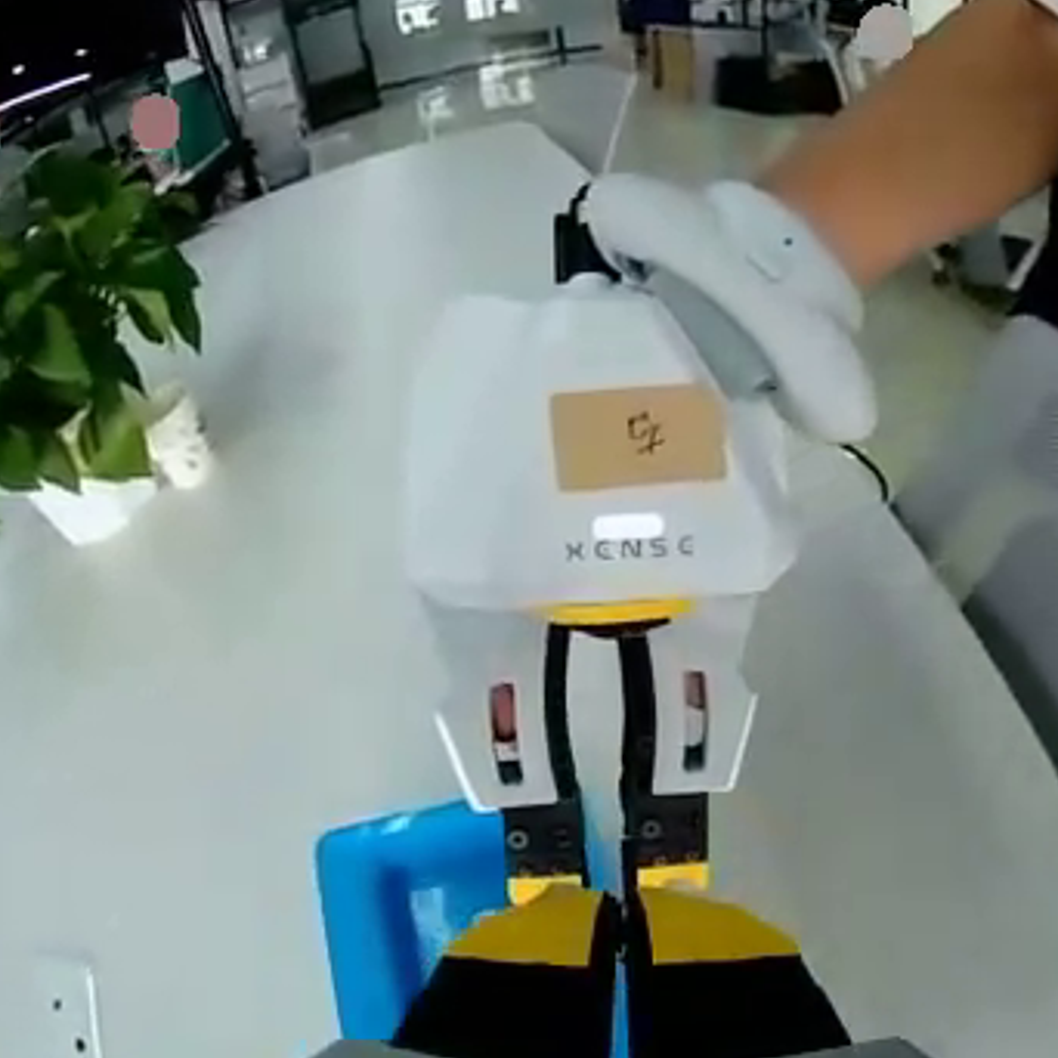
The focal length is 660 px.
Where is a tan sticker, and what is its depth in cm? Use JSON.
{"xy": [620, 437], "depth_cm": 9.5}
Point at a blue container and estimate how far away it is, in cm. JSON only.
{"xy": [406, 880], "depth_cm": 28.7}
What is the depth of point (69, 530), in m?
0.451
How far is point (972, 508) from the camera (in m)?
0.371
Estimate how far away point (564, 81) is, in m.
1.041
